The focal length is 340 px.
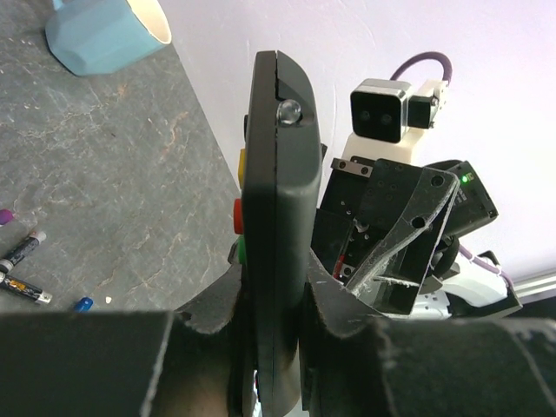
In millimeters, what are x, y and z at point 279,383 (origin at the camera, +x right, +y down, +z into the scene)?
(-1, 51, 99)

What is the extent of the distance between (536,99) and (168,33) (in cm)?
70.2

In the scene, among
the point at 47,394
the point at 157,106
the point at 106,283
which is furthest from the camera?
the point at 157,106

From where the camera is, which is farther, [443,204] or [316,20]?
[316,20]

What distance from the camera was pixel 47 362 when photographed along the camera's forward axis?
0.029 metres

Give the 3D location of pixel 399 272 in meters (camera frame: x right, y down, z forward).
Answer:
(0.078, 0.043, 0.230)

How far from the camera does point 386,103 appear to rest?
0.251 meters

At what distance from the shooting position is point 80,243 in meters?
0.314

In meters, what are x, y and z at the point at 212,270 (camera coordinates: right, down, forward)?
(-0.110, 0.095, 0.526)

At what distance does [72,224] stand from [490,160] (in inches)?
30.17

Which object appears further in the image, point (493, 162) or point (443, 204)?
point (493, 162)

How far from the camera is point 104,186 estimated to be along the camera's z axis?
0.369m

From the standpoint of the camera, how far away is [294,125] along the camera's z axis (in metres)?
0.070

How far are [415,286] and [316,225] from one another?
86mm

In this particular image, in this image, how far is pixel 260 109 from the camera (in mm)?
73

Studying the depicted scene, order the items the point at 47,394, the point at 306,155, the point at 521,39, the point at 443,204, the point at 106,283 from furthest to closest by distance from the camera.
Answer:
1. the point at 521,39
2. the point at 106,283
3. the point at 443,204
4. the point at 306,155
5. the point at 47,394

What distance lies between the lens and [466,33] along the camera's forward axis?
657mm

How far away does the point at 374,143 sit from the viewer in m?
0.277

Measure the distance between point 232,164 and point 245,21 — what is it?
302mm

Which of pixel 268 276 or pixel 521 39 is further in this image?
pixel 521 39

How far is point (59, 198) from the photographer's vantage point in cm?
30.9

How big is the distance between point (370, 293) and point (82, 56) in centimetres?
37.4

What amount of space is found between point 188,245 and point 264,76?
0.435 metres
